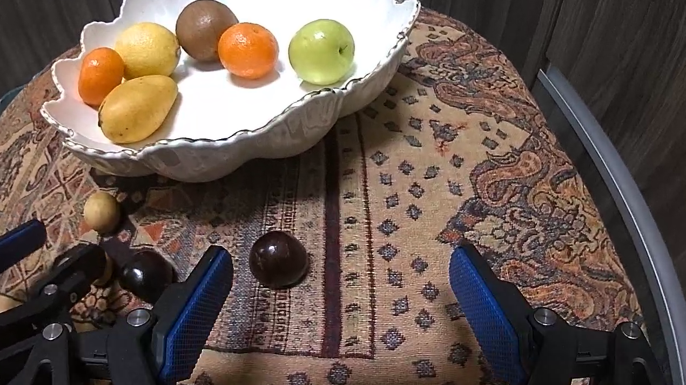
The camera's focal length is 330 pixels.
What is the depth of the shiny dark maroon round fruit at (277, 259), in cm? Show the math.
Physical span ≈ 2.8 cm
Edges: (258, 238), (299, 283)
Span in pixels = sqrt((299 - 258)^2 + (283 - 238)^2) = 61 px
Depth = focal length * physical span / span in pixels = 330 * 2.8 / 61 = 15.1 cm
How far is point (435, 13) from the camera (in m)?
0.352
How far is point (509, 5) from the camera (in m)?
0.452
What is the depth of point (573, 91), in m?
0.342
